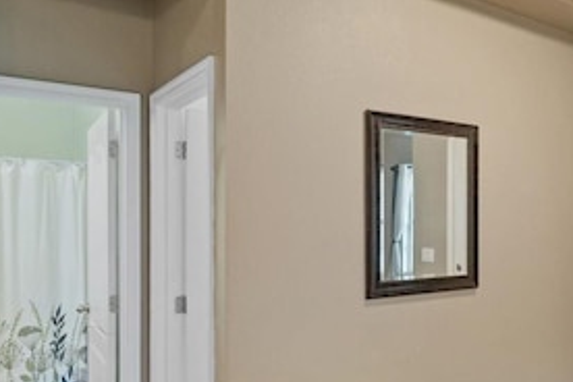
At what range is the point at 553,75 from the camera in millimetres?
3161

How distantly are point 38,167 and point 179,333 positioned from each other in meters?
2.26

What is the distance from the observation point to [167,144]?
3.14 metres

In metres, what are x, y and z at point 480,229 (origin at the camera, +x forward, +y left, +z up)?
(2.86, -0.96, -0.19)

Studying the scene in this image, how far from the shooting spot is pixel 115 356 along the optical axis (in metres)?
3.19

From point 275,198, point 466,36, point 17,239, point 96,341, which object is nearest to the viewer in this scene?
point 275,198

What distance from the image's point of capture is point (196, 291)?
3142 millimetres

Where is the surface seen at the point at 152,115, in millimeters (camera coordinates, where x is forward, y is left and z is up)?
(3160, 601, 348)

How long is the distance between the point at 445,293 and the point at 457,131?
30.2 inches

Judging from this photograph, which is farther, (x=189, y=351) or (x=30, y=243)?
(x=30, y=243)

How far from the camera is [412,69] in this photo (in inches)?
106

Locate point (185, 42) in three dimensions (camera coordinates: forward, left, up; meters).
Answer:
(2.75, 0.39, 0.61)

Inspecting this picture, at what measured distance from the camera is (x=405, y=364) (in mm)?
2596

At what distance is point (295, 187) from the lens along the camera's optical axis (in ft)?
7.84

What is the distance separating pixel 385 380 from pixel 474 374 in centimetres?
55

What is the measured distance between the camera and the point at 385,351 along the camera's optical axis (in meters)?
2.55

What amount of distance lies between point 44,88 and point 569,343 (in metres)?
2.91

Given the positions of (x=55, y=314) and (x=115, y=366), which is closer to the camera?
(x=115, y=366)

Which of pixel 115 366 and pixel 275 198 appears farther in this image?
pixel 115 366

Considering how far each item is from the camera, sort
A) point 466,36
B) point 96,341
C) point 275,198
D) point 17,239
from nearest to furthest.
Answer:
point 275,198
point 466,36
point 96,341
point 17,239

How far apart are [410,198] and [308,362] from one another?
84 cm

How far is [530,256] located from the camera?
302 centimetres

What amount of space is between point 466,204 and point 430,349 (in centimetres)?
71
